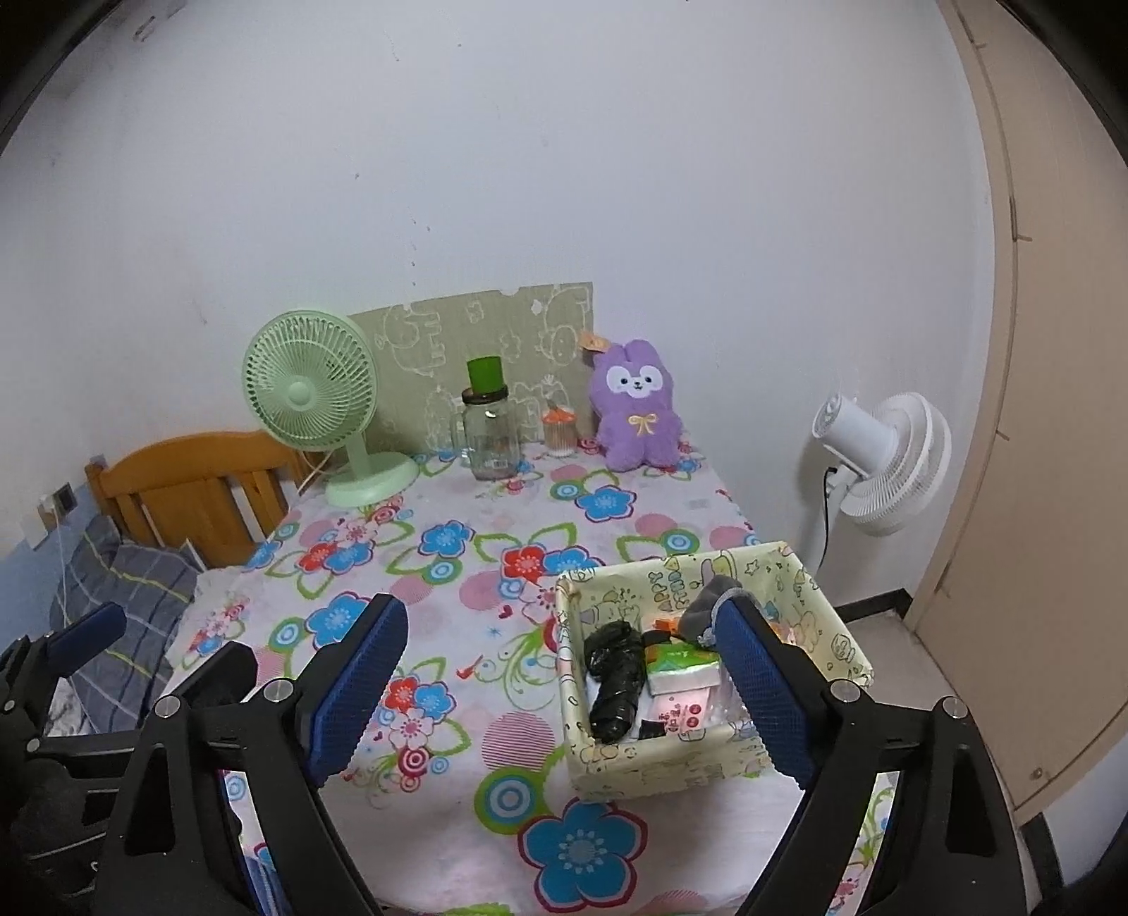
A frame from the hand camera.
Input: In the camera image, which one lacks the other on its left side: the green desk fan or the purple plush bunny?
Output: the green desk fan
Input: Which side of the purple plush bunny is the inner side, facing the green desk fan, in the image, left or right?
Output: left
